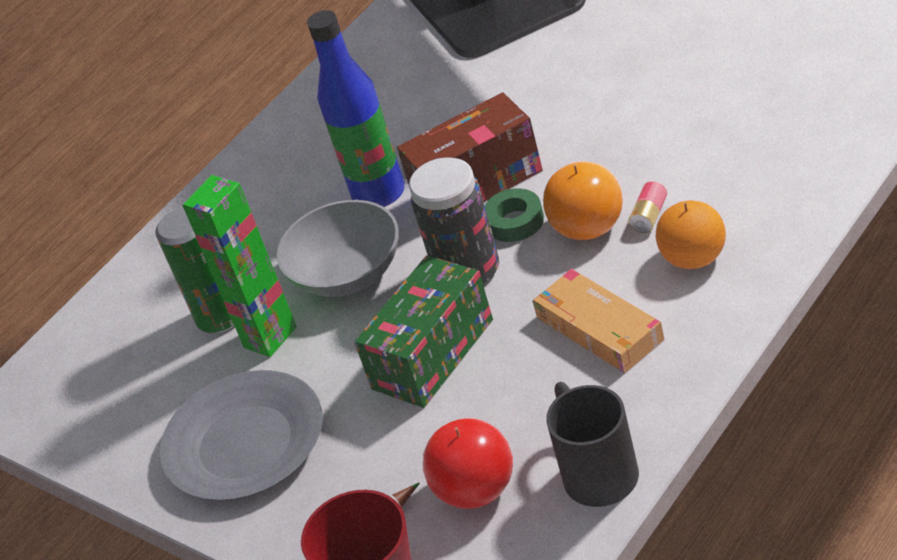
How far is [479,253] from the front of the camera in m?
1.775

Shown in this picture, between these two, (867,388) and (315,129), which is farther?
(867,388)

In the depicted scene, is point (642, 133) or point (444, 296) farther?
point (642, 133)

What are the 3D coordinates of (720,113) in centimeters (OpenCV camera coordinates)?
(28.9, -17.7, 191.5)

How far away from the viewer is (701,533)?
234.9cm

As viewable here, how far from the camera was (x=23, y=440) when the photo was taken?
5.878 feet

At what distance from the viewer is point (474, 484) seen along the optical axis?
61.28 inches

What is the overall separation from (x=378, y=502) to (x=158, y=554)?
1083 millimetres

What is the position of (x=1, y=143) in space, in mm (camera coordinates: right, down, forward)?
(-827, -253, 3333)

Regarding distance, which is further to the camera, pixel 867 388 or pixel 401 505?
pixel 867 388

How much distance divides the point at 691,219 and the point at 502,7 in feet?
1.681

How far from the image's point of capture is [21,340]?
2922mm

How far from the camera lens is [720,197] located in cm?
182.2

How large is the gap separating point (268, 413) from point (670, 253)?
0.416 m

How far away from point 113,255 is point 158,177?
0.197m

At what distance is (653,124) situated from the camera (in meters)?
1.927

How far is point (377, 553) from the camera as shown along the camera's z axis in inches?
61.52
